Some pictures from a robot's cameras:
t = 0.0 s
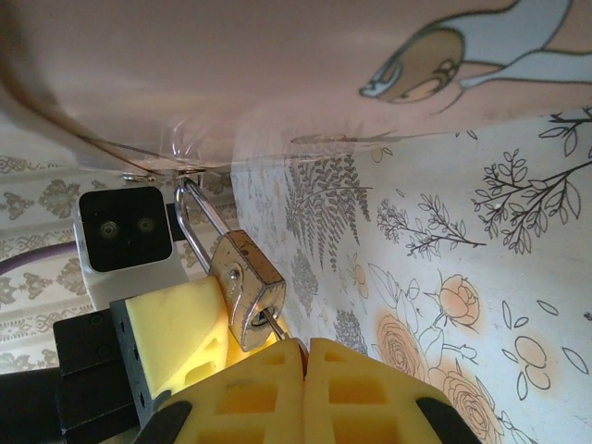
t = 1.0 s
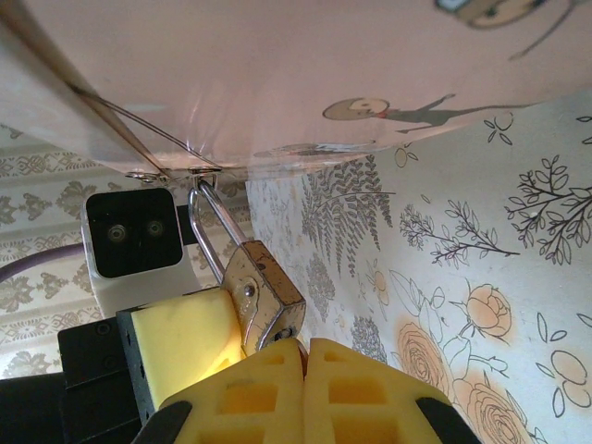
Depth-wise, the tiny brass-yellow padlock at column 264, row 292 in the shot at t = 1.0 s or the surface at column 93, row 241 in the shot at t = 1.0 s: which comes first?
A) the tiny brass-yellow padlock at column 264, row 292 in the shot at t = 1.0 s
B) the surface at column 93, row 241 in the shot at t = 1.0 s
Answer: A)
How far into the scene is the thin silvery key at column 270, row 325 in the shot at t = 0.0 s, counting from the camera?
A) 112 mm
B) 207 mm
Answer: A)
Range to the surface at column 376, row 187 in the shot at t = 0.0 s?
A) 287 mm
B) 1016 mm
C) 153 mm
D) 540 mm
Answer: C)
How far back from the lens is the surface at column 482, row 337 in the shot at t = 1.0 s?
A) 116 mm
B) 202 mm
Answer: A)
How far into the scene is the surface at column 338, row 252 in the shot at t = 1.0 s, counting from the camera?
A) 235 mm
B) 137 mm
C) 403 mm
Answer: A)
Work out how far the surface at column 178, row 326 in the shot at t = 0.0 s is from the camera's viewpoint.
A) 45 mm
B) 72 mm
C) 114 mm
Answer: C)
